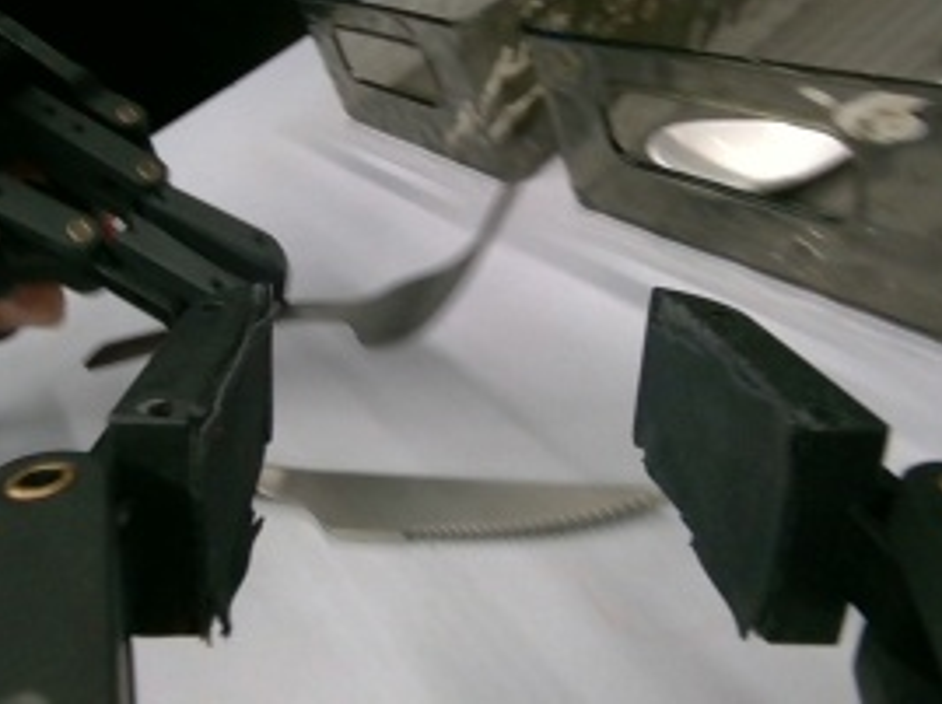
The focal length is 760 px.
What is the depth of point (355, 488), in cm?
23.3
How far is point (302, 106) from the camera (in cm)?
48.2
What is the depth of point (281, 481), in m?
0.247
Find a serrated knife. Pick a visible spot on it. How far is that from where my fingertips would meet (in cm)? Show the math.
Where the fingertips would meet: at (441, 328), depth ≈ 11.2 cm
Serrated knife: at (369, 506), depth ≈ 22.6 cm
Ahead = object depth − fingertip depth = 22.6 − 11.2 = 11.4 cm
Right of the fingertips ≈ -1.2 cm
Down from the fingertips ≈ 6.0 cm
Total distance = √(ahead² + right² + down²) = √(11.4² + (-1.2)² + 6.0²) = 12.9 cm
